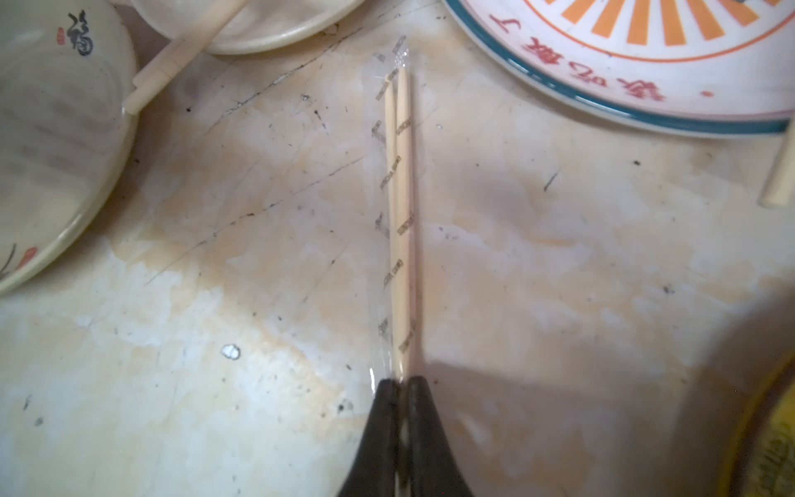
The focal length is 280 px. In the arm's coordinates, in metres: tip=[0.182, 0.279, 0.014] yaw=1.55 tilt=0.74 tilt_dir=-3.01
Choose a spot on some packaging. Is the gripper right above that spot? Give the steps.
Packaging: pixel (377, 206)
Spot straight below the gripper: (402, 402)
Error right in the image ≈ -0.011 m
Error up in the image ≈ 0.069 m
Image right, in the arm's axes = (cos(yaw), sin(yaw)) = (cos(1.55), sin(1.55)) = (0.021, 1.000)
Image up, in the arm's axes = (-sin(yaw), cos(yaw)) = (-1.000, 0.021)
Move = error right × image right + error up × image up = -0.011 × (0.021, 1.000) + 0.069 × (-1.000, 0.021) = (-0.069, -0.010) m
Goal = tip + move = (0.182, 0.279) + (-0.069, -0.010) = (0.113, 0.269) m
Distance to move = √((-0.069)² + (-0.010)²) = 0.070 m
Lined up (within 0.02 m)? 0.070 ≥ 0.02, so no
